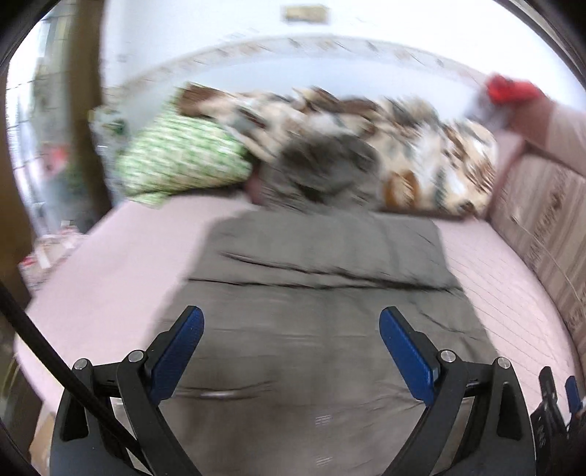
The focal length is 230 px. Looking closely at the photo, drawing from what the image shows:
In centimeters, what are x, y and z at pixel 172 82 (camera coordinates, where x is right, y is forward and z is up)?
(-55.1, 73.0, 75.0)

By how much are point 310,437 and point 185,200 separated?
2.326 feet

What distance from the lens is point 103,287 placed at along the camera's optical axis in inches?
14.52

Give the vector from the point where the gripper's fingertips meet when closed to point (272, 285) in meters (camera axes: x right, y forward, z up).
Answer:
(-0.031, 0.229, -0.030)

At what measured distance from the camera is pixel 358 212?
20.83 inches

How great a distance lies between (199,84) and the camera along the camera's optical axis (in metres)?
0.673

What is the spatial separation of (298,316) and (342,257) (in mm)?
118

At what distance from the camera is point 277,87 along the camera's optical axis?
73.4cm

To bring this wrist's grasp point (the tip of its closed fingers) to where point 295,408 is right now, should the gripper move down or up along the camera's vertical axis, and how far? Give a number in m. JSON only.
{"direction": "down", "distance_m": 0.145}

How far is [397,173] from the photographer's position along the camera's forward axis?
569mm

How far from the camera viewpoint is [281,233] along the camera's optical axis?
1.306 feet

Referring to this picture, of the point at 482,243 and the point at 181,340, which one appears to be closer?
the point at 181,340

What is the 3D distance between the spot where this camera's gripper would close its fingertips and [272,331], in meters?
0.182

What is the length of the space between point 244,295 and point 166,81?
3.474 feet

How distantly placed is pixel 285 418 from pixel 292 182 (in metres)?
0.475

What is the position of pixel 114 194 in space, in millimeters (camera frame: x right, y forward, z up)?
(-857, 826, 243)

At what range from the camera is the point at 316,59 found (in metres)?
0.649

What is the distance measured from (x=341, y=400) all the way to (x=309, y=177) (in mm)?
479

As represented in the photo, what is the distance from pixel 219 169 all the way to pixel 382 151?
46.7 cm

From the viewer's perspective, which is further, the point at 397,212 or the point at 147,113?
the point at 147,113

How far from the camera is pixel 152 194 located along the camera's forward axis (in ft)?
2.183

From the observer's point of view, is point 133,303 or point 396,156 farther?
point 396,156

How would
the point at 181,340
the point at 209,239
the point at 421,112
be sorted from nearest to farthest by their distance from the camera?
the point at 181,340
the point at 209,239
the point at 421,112

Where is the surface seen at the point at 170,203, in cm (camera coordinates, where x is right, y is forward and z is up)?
(-40.2, 66.2, 13.9)

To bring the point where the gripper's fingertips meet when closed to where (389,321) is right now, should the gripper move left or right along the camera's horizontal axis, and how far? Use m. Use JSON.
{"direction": "right", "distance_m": 0.047}

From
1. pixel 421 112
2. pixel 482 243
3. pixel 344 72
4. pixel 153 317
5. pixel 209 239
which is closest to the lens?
pixel 153 317

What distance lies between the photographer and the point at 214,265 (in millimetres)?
361
